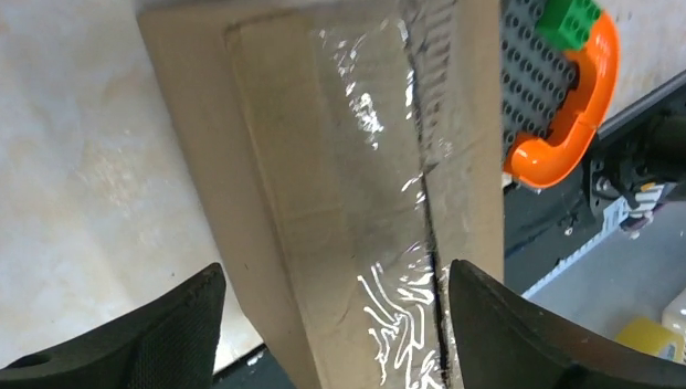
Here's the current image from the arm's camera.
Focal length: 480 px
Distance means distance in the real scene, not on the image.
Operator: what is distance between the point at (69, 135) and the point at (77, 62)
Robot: 32 mm.
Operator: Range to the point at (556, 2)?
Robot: 322 mm.
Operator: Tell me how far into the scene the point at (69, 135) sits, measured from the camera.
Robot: 209 mm.
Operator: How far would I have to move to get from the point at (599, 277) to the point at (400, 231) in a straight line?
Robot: 456 mm.
